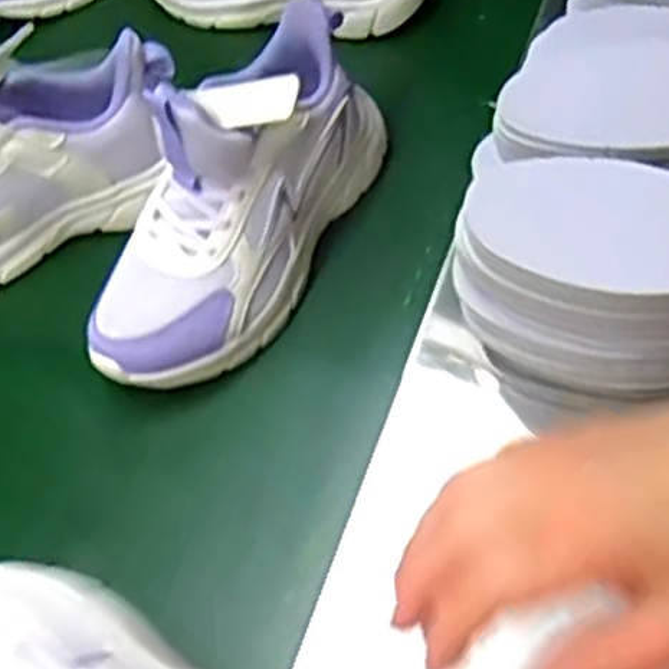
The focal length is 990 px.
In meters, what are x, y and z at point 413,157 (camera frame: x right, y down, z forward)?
(0.053, -0.118, 0.658)

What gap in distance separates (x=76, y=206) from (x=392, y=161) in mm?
207

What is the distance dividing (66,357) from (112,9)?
0.347 meters

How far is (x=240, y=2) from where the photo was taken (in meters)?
0.730

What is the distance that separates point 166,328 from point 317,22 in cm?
20.1

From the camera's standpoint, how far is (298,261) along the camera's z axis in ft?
1.929

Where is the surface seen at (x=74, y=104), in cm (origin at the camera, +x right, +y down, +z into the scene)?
(-16.7, -14.8, 63.1)

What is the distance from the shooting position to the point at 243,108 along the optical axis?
506 millimetres

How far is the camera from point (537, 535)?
0.261m

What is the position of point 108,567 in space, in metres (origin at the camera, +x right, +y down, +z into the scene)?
(-0.114, 0.118, 0.511)

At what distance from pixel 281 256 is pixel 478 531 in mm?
320

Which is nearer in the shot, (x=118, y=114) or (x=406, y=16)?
(x=118, y=114)

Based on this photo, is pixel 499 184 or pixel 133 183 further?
pixel 133 183

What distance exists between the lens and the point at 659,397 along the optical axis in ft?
1.605

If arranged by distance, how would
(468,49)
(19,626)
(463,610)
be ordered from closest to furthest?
(463,610) < (19,626) < (468,49)

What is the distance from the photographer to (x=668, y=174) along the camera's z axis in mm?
461

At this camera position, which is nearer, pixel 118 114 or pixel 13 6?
pixel 118 114

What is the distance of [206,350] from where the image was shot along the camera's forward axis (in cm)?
55.5

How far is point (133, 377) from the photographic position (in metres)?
0.551

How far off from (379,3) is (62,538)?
42.0cm

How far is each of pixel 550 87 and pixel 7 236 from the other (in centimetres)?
34.5

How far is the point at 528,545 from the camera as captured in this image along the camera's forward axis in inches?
10.29

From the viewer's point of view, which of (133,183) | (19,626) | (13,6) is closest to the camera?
(19,626)
